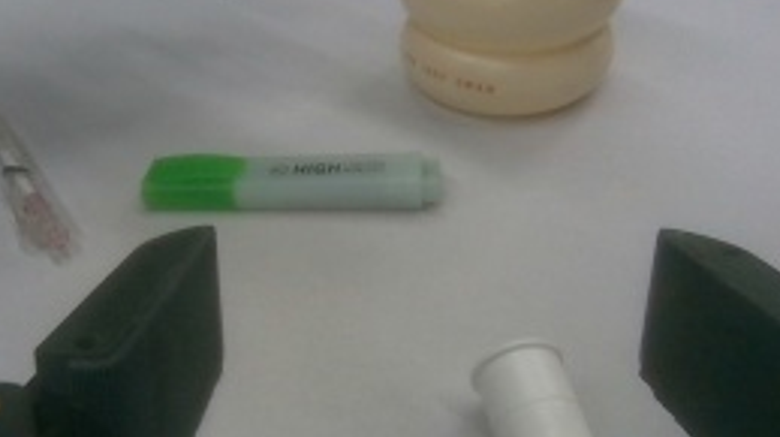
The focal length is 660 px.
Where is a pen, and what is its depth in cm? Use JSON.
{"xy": [188, 182], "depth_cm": 26.6}
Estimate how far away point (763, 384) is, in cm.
7.6
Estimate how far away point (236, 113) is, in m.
0.324
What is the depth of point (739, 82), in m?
0.323
